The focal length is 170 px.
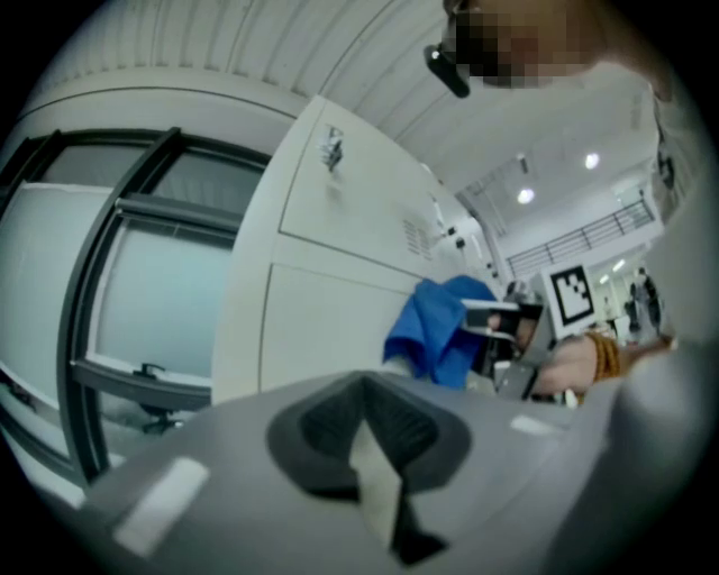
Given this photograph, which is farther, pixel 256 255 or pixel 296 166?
pixel 296 166

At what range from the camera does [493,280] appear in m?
0.58

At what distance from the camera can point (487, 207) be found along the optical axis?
393.7 cm

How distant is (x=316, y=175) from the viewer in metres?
0.18

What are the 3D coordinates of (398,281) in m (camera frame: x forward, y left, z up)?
(0.209, -0.046, 0.008)

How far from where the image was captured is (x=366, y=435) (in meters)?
0.12

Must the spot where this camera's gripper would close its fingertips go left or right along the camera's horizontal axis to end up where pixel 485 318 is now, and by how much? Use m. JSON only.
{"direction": "right", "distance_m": 0.113}

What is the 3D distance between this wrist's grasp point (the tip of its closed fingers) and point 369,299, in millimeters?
75

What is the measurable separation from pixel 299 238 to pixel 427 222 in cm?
27.9

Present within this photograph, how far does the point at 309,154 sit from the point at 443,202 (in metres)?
0.43

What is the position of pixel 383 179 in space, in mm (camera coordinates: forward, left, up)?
(279, -41, 201)

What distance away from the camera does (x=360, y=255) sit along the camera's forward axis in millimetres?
184

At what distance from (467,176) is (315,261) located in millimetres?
1846

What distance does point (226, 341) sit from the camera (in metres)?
0.09

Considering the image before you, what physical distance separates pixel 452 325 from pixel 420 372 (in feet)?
0.22

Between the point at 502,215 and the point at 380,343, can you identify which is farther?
the point at 502,215

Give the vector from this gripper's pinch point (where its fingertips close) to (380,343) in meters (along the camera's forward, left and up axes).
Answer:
(0.055, -0.011, -0.002)

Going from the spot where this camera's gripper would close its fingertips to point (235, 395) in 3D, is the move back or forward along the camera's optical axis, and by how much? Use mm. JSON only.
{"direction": "back", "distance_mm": 26}

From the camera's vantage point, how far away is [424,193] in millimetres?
380

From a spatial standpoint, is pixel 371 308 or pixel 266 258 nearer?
pixel 266 258

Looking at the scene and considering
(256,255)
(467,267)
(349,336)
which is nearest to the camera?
(256,255)

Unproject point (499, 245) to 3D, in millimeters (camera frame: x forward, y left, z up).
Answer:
(4721, -4674, 1448)

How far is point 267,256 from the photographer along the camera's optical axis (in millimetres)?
125

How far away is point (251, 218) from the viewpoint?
0.406ft

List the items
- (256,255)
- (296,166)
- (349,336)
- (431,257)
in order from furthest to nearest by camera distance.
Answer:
(431,257), (296,166), (349,336), (256,255)

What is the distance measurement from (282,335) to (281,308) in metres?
0.02

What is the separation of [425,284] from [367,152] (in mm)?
291
